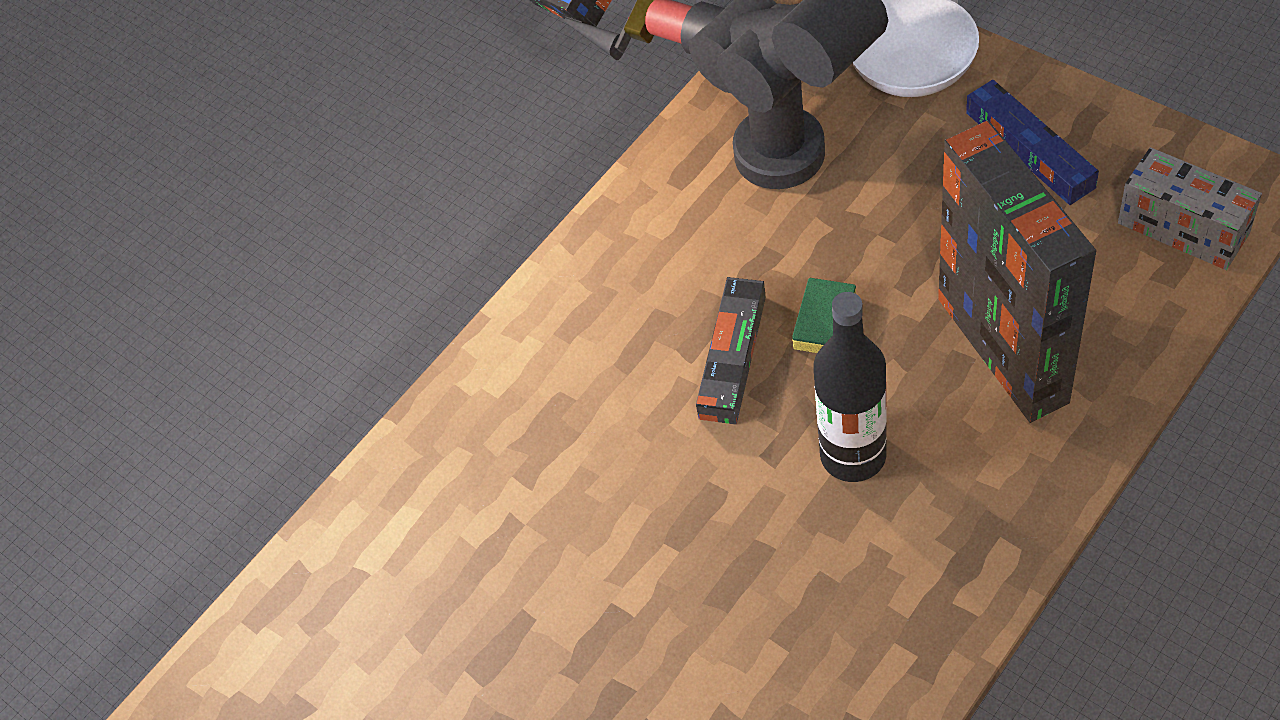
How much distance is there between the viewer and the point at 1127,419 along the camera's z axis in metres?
1.86

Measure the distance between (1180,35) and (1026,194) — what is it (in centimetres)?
156.1

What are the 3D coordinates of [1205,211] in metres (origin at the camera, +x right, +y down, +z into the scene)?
(0.655, -0.172, 1.905)

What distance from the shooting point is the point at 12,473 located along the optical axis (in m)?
2.86

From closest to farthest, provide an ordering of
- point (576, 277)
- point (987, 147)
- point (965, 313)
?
point (987, 147)
point (965, 313)
point (576, 277)

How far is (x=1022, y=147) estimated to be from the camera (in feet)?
6.74

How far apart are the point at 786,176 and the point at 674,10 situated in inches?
10.10

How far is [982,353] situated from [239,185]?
1729 mm

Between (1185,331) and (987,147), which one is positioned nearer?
(987,147)

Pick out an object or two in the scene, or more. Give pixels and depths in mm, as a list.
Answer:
- box (1188, 208): 1910 mm
- bottle (850, 396): 1708 mm

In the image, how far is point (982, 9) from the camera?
3.15 meters

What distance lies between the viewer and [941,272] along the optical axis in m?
1.93

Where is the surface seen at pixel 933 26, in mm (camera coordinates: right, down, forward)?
(392, -445, 2195)

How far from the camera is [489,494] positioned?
6.286 ft

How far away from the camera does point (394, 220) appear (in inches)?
120.30

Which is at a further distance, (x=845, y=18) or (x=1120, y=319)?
(x=1120, y=319)

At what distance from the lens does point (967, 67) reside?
2.11 m
